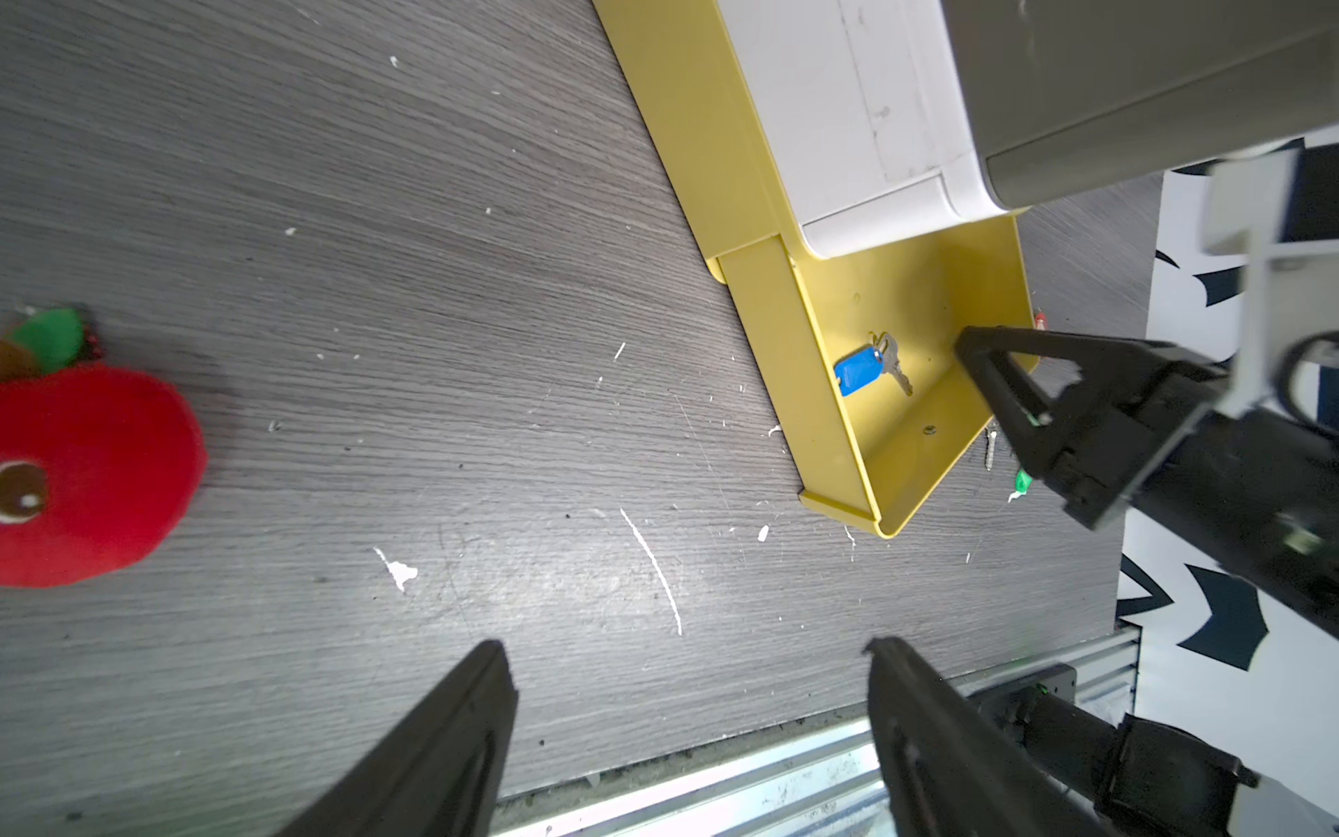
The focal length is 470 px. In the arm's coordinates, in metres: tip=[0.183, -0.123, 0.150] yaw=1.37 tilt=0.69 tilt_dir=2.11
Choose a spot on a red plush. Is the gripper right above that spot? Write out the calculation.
Red plush: at (137, 492)
Going straight down, the gripper lands at: (527, 514)
Offset right in the picture ≈ -0.113 m
Offset up in the picture ≈ 0.027 m
Picture right, in the arm's axes = (cos(yaw), sin(yaw)) = (cos(1.37), sin(1.37)) = (0.199, 0.980)
Picture up, in the arm's axes = (-sin(yaw), cos(yaw)) = (-0.980, 0.199)
Move = offset right * picture right + offset up * picture up = -0.113 * (0.199, 0.980) + 0.027 * (-0.980, 0.199) = (-0.049, -0.105) m
Target = tip + move = (0.183, -0.123) + (-0.049, -0.105) = (0.134, -0.228) m
Distance to move = sqrt((-0.049)^2 + (-0.105)^2) = 0.116 m
Lined up (within 0.02 m)? 0.116 >= 0.02, so no
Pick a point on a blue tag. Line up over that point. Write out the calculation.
Blue tag: at (858, 370)
Going straight down, the gripper lands at: (527, 514)
Offset right in the picture ≈ 0.215 m
Offset up in the picture ≈ 0.064 m
Picture right, in the arm's axes = (cos(yaw), sin(yaw)) = (cos(1.37), sin(1.37)) = (0.199, 0.980)
Picture up, in the arm's axes = (-sin(yaw), cos(yaw)) = (-0.980, 0.199)
Move = offset right * picture right + offset up * picture up = 0.215 * (0.199, 0.980) + 0.064 * (-0.980, 0.199) = (-0.020, 0.223) m
Target = tip + move = (0.183, -0.123) + (-0.020, 0.223) = (0.163, 0.100) m
Distance to move = sqrt((-0.020)^2 + 0.223^2) = 0.224 m
Already lined up (within 0.02 m)? 0.224 >= 0.02, so no
